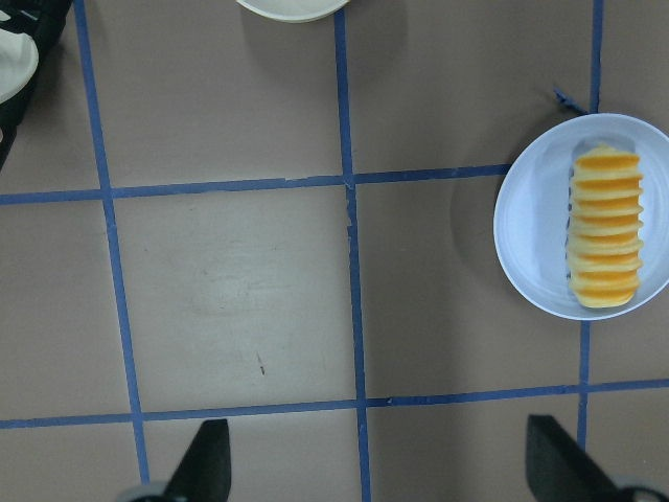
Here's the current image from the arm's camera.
Prompt: From where the fingers are now, what move reaches the bread at x=604, y=232? Give all three directions.
Response: 0.231 meters to the right, 0.043 meters up and 0.294 meters forward

